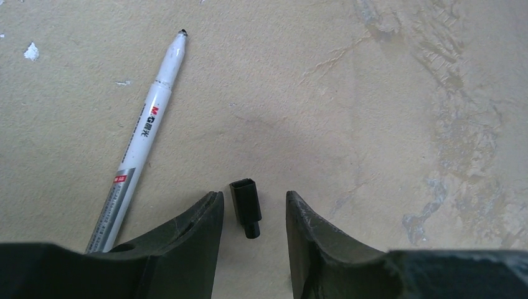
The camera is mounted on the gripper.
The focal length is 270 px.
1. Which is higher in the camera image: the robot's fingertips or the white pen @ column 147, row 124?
In the camera image, the white pen @ column 147, row 124 appears higher than the robot's fingertips.
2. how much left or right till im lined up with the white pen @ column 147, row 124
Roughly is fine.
Maybe 0.05 m left.
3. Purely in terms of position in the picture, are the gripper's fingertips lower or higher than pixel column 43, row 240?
In the picture, the gripper's fingertips appear higher than pixel column 43, row 240.
